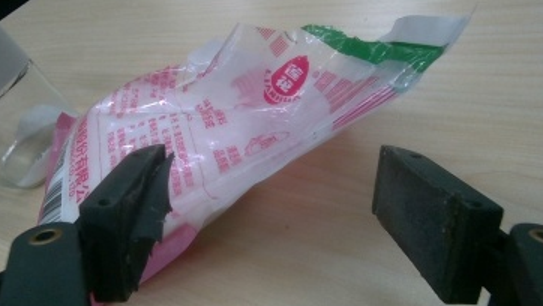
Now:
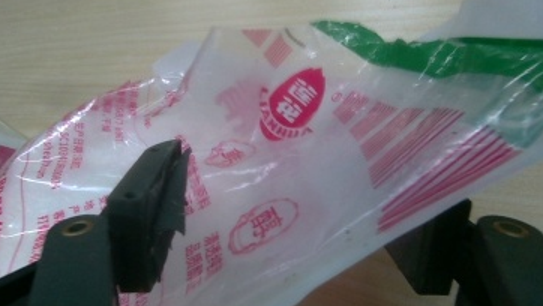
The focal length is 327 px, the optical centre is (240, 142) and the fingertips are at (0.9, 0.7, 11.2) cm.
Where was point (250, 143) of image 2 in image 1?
[256, 105]
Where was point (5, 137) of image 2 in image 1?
[59, 109]
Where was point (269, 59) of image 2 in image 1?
[272, 50]
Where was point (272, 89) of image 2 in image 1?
[273, 70]
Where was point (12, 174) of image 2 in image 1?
[91, 120]
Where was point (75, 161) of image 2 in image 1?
[132, 112]
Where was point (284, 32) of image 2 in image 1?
[283, 33]
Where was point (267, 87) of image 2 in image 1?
[270, 69]
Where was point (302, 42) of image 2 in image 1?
[295, 40]
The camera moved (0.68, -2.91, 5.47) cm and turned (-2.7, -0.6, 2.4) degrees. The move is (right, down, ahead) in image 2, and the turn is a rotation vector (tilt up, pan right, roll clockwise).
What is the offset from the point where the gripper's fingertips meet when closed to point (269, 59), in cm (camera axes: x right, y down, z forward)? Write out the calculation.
Same point in image 1: (272, 50)
Lens distortion: small
Corrected for the turn = (272, 50) rotated by (2.7, 0.6, -2.4) degrees = (272, 32)
Parallax in y = 32 - 59 = -27 px
Pixels from centre = 32 - 142 = -110 px
Depth = (focal length × move down - pixels from centre × move ahead) / parallax = (327 × (-2.91) - (-110) × 5.47) / (-27) = (-951.57 - (-601.7)) / (-27) = -349.87 / (-27) = 13.0 cm
Right of the camera = (x - centre x) × depth / focal length = (269 - 240) × 13.0 / 327 = 1.2 cm
Down from the camera = (y - centre y) × depth / focal length = (59 - 142) × 13.0 / 327 = -3.3 cm
Offset = (right, down, depth) - fingertips = (1.2, -3.3, 13.0) - (0.9, 0.7, 11.2) = (0.3, -4.0, 1.8) cm
Would the fingertips close on that exact spot? no
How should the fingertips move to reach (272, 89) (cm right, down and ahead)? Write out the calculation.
Same point in image 1: (273, 70)
Lens distortion: small
Corrected for the turn = (273, 70) rotated by (2.7, 0.6, -2.4) degrees = (273, 52)
Parallax in y = 52 - 89 = -37 px
Pixels from centre = 52 - 142 = -90 px
Depth = (focal length × move down - pixels from centre × move ahead) / parallax = (327 × (-2.91) - (-90) × 5.47) / (-37) = (-951.57 - (-492.3)) / (-37) = -459.27 / (-37) = 12.4 cm
Right of the camera = (x - centre x) × depth / focal length = (272 - 240) × 12.4 / 327 = 1.2 cm
Down from the camera = (y - centre y) × depth / focal length = (89 - 142) × 12.4 / 327 = -2.0 cm
Offset = (right, down, depth) - fingertips = (1.2, -2.0, 12.4) - (0.9, 0.7, 11.2) = (0.3, -2.7, 1.2) cm
Would the fingertips close on that exact spot? no
